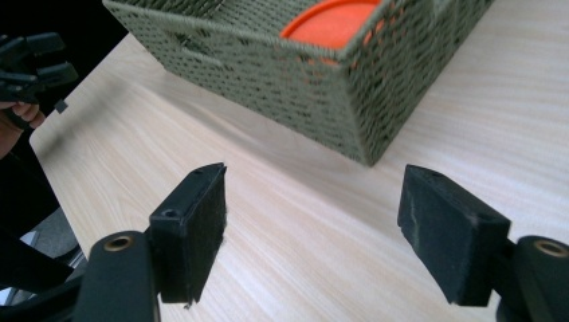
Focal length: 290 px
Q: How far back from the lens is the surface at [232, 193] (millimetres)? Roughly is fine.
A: 293 mm
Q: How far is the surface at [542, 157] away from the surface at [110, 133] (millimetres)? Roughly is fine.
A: 509 mm
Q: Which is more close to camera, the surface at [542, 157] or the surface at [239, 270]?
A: the surface at [542, 157]
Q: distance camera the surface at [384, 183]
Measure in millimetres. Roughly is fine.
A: 234 mm
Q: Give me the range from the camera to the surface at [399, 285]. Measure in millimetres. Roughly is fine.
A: 197 mm
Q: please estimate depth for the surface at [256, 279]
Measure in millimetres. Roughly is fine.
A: 240 mm
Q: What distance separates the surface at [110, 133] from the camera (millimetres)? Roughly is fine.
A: 446 mm
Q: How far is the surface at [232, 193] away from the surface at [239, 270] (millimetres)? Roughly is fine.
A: 76 mm
